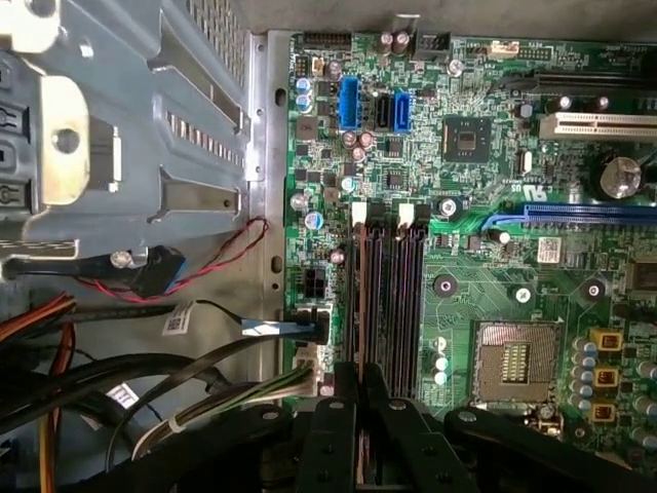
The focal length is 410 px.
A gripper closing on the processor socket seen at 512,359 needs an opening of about 4 centimetres.
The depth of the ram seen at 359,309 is 20 centimetres.
